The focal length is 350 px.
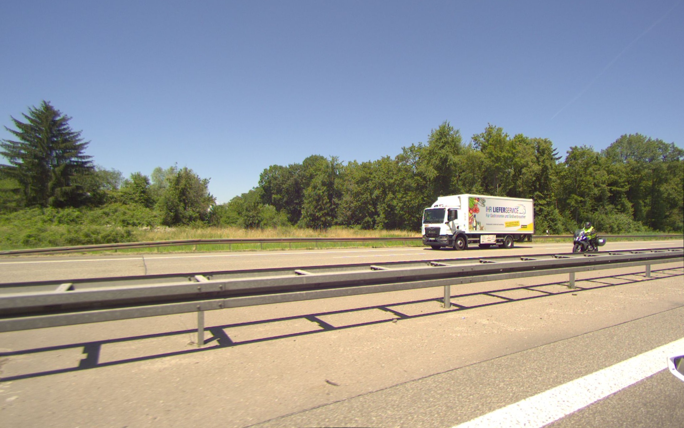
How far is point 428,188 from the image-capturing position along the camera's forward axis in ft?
194

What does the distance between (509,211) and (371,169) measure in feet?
168

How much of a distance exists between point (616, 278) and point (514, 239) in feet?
59.6

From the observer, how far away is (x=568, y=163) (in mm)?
75396

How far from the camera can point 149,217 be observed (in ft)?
155

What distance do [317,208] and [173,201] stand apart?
28.7 m

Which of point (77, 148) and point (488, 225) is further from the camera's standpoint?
point (77, 148)

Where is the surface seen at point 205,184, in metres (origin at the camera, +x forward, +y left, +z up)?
(63.40, 25.18, 5.48)

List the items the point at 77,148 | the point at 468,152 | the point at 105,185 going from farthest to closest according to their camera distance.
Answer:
the point at 468,152 → the point at 105,185 → the point at 77,148

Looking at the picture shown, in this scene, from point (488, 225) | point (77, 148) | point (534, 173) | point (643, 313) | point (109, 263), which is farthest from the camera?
point (534, 173)

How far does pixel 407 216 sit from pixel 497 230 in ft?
115

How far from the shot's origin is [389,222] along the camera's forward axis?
71941mm

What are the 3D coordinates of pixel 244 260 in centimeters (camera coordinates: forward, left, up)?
(1327, 378, -160)

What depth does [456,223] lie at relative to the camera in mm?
23281

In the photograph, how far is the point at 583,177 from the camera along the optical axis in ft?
237

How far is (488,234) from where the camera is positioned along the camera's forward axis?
24625mm

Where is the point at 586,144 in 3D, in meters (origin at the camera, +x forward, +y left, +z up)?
(73.43, -50.72, 14.53)

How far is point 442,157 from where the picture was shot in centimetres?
5383

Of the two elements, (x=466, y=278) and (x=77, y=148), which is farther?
(x=77, y=148)

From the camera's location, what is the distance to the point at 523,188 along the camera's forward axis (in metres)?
66.6

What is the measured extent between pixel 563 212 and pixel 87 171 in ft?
273

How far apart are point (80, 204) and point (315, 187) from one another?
39.2 metres

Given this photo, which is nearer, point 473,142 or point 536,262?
point 536,262
